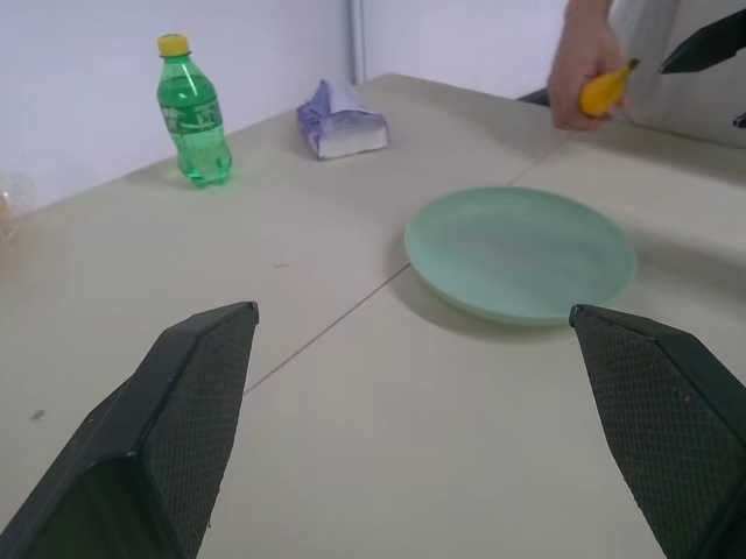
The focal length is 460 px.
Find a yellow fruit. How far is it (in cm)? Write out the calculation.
Position in the image: (600, 92)
Edge pixels: (604, 75), (618, 103)
Apparent size = √((618 − 604)² + (103 − 75)²) = 31 px
Real size ≈ 3.2 cm
Depth = focal length × real size ÷ apparent size = 460 × 3.2 ÷ 31 = 47.5 cm
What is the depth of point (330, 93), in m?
0.590
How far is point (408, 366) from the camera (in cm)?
32.6
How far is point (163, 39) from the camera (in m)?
0.472
